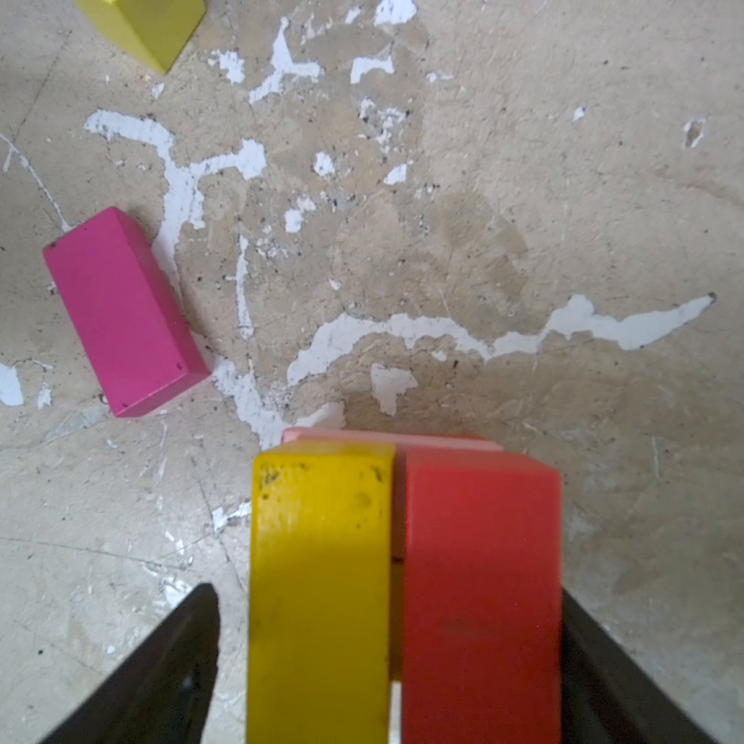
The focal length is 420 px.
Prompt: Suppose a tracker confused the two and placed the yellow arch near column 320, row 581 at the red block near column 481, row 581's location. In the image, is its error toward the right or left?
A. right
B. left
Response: A

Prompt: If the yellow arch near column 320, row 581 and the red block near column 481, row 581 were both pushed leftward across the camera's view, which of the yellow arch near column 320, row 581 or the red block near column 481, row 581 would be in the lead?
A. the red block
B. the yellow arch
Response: B

